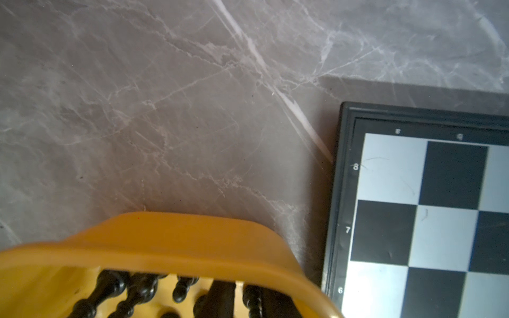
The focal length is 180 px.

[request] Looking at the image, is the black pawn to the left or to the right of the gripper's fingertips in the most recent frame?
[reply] left
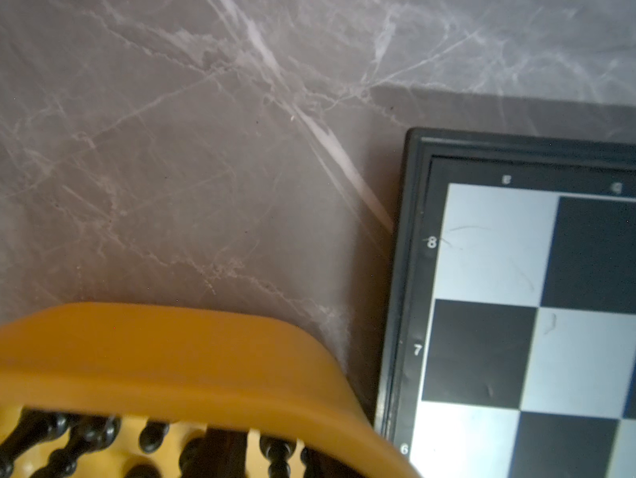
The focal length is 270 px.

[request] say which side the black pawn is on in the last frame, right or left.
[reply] left
